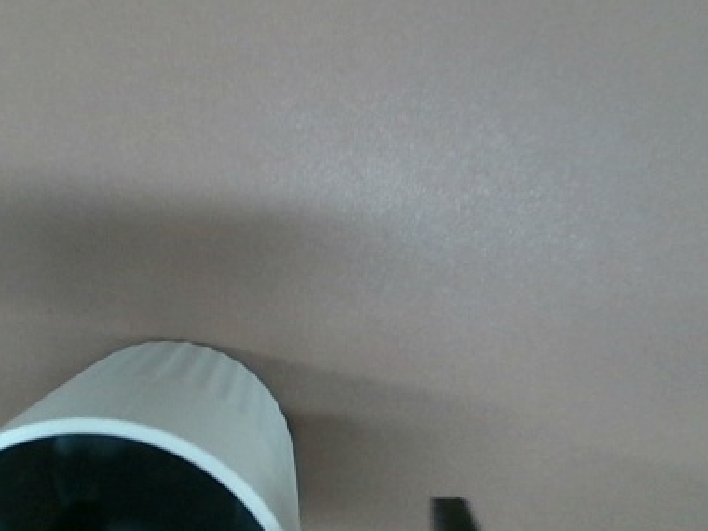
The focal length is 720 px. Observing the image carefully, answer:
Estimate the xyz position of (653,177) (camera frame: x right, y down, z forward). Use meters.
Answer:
(0.089, -0.026, 0.220)

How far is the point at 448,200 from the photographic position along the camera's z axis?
216mm

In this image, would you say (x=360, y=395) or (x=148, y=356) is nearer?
(x=148, y=356)

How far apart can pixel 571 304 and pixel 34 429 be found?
15.6 centimetres

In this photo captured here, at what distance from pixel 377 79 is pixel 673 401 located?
134mm

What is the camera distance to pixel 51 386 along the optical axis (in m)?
0.212

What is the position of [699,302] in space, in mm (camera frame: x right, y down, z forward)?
(105, 11, 224)

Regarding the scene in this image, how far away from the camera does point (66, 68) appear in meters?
0.204

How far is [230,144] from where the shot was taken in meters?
0.210

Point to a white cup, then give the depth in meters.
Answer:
(209, 431), 0.146 meters

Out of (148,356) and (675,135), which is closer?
(148,356)

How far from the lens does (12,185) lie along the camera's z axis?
0.206 meters

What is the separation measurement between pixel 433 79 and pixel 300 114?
40mm

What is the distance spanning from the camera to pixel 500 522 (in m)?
0.225

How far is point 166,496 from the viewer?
21.6 centimetres

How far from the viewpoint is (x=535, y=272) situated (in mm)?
220

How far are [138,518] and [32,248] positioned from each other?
8.8 cm
